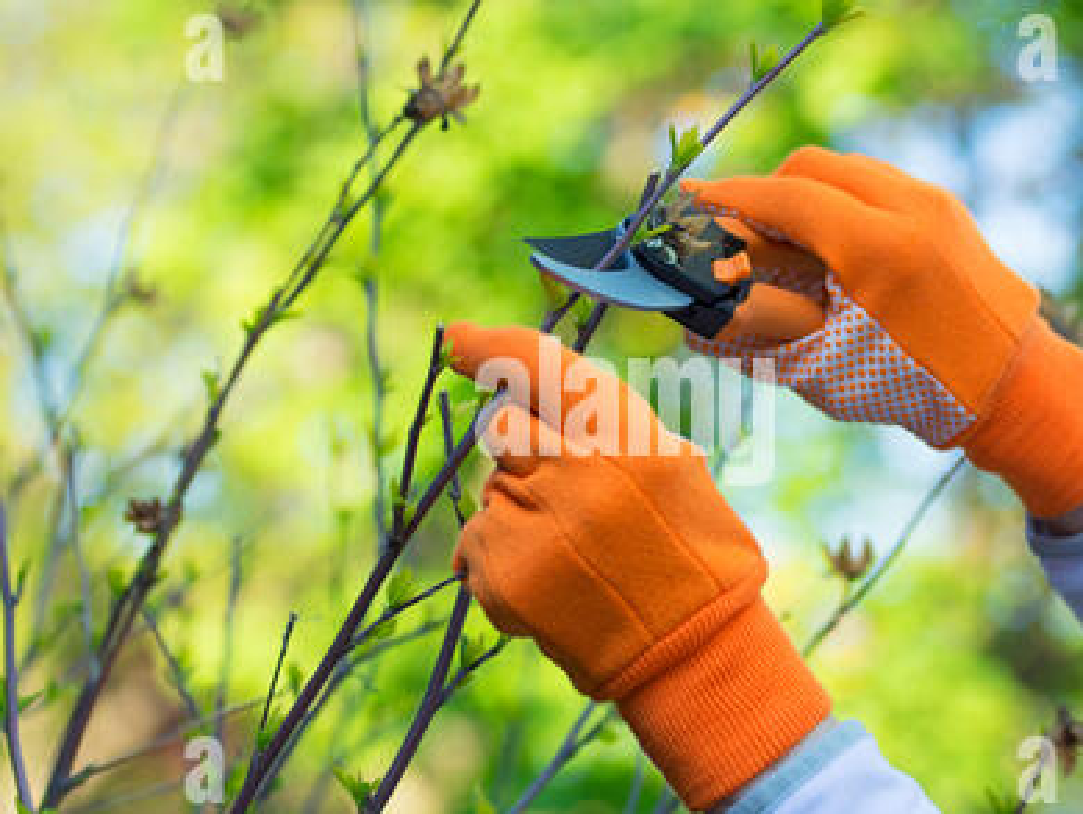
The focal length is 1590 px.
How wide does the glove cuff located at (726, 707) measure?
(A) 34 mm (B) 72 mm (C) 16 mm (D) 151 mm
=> (B)
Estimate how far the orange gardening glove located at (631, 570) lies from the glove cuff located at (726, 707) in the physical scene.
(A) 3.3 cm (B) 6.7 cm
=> (B)
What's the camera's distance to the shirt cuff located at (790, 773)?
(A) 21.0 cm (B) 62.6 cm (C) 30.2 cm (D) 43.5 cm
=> (B)
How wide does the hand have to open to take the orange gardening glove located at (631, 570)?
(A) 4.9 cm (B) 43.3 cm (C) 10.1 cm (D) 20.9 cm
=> (C)
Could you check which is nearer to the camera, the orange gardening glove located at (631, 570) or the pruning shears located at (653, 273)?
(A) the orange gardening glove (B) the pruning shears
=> (A)
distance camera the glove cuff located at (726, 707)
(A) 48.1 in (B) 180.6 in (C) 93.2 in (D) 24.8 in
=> (D)
